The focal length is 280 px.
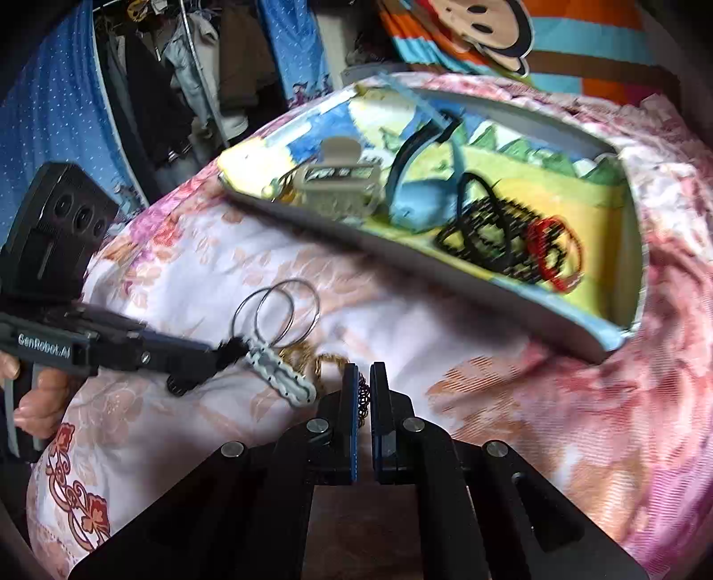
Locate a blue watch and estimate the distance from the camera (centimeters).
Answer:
[419, 196], 16.0 centimeters

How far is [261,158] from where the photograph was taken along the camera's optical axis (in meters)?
0.249

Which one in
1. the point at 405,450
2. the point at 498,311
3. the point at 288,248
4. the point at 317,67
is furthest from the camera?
the point at 317,67

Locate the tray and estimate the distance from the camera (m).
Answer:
(401,261), 0.150 m

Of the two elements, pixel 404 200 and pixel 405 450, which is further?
pixel 404 200

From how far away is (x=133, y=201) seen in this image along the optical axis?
575 mm

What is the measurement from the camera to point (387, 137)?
255 millimetres

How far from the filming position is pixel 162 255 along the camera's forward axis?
210mm

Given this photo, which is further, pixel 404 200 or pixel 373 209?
pixel 373 209

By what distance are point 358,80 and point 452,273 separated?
1.415m

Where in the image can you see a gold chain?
(327, 359)

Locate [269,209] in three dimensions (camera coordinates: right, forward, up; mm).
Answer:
(-68, 194, 70)

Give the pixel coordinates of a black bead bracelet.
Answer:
(495, 236)

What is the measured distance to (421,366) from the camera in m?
0.134

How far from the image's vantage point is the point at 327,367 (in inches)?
5.21

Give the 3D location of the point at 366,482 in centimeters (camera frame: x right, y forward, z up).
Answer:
(0.3, 8.7, -6.9)

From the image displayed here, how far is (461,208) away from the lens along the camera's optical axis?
0.481ft

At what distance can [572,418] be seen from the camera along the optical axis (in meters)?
0.076

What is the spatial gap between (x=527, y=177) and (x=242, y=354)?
0.818ft

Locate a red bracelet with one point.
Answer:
(556,249)

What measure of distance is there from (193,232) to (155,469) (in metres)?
0.207

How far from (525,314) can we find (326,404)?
9.6 centimetres
